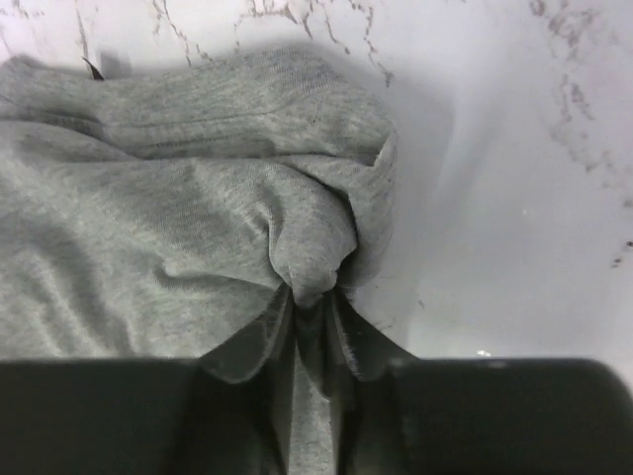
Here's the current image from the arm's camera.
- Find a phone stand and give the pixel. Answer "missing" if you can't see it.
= missing
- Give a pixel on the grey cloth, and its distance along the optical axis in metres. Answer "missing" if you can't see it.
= (312, 297), 0.12 metres
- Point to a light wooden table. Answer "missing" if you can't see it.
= missing
